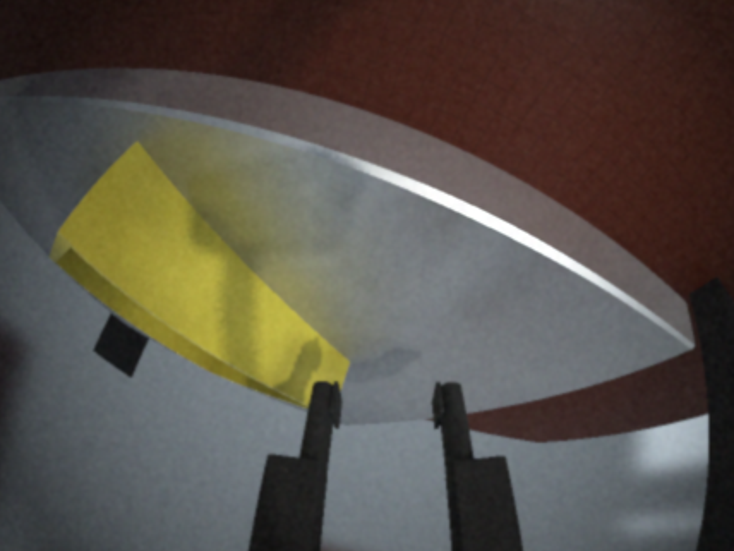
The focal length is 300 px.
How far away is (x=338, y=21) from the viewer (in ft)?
1.616

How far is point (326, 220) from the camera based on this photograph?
0.098 m

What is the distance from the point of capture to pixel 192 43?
0.575 meters

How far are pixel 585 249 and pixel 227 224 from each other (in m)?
0.139

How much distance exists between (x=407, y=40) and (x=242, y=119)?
0.629 metres

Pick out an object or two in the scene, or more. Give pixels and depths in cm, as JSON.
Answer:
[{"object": "tray", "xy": [187, 285], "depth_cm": 11.4}]

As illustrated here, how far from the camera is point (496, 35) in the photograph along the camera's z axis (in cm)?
42.5

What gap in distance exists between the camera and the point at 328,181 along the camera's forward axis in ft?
0.272

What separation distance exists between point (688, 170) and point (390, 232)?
909 millimetres

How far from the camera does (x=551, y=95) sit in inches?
18.92

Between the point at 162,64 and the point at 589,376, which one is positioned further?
the point at 162,64

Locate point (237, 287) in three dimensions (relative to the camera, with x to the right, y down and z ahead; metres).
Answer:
(-0.064, 0.005, 0.139)

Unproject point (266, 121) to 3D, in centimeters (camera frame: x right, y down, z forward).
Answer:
(-3.0, -4.5, 7.7)

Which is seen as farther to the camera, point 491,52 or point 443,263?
point 491,52

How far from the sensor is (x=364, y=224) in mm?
94

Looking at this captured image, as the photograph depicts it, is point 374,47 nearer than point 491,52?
No

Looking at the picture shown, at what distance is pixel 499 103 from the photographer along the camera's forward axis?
550mm

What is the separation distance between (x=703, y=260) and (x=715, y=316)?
22.1 cm
